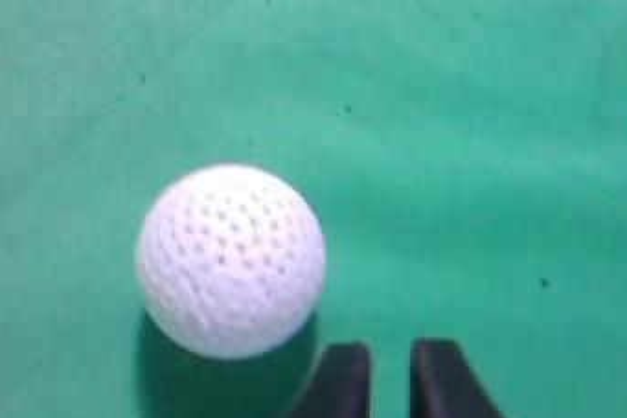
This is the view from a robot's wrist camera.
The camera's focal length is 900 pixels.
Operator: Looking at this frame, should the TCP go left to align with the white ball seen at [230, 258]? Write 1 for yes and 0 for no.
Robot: 1
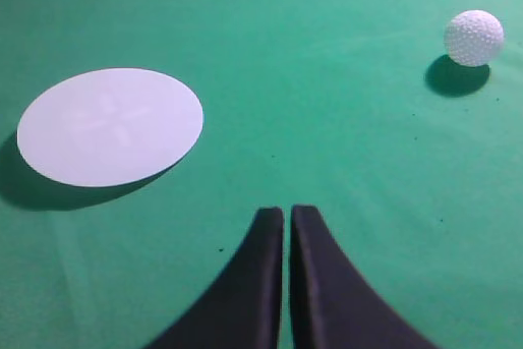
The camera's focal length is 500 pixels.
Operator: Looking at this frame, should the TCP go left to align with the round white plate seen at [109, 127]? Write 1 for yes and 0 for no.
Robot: 1
